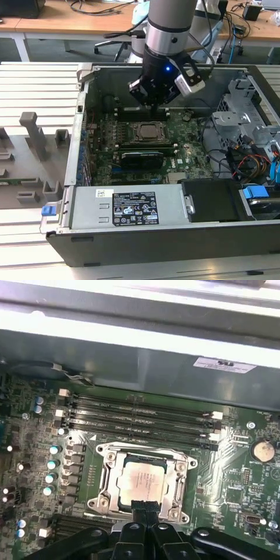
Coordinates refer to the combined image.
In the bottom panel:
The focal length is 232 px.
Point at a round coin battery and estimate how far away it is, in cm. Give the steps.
Position in the image: (262, 450)
Edges: (254, 443), (271, 460)
Size in the image = sqrt((271 - 254)^2 + (460 - 443)^2) = 24 px
Actual size: about 2.3 cm
Depth = focal length * actual size / size in the image = 232 * 2.3 / 24 = 22.2 cm
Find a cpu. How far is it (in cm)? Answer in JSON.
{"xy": [143, 482], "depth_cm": 22.7}
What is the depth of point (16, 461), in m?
0.240
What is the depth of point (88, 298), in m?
0.087
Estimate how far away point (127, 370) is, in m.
0.178
